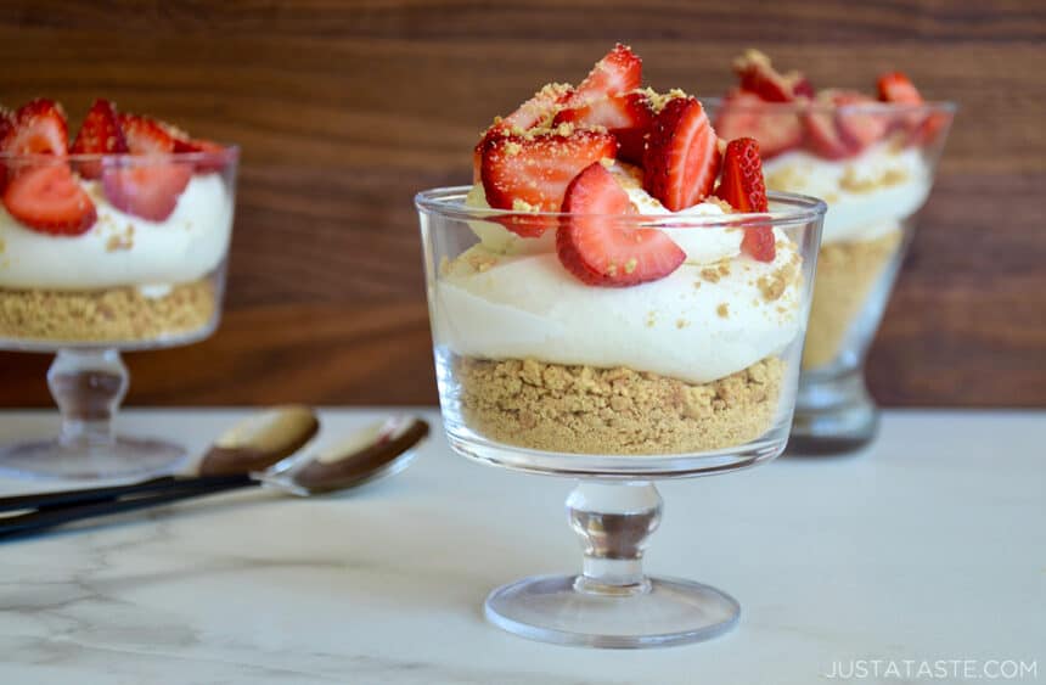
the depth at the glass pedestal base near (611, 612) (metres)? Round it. Around 0.57 m.
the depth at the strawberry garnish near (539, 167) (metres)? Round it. Around 0.54 m.
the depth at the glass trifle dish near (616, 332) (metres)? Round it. Around 0.53 m.
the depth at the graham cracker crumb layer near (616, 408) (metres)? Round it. Around 0.54 m.
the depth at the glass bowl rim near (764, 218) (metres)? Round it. Around 0.54 m.
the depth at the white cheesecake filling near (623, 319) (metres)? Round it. Around 0.53 m.
